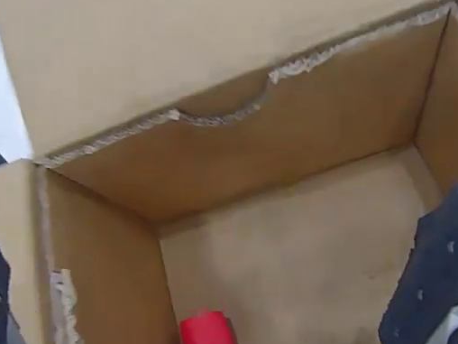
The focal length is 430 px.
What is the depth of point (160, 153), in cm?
25.6
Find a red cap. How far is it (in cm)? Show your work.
Pixel: (205, 334)
Edges: (181, 341), (230, 328)
Apparent span = √((230 − 181)² + (341 − 328)²) = 51 px
True span ≈ 3.3 cm
Depth = focal length × true span ÷ apparent span = 430 × 3.3 ÷ 51 = 27.8 cm
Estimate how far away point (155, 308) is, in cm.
30.5
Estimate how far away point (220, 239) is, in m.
0.346
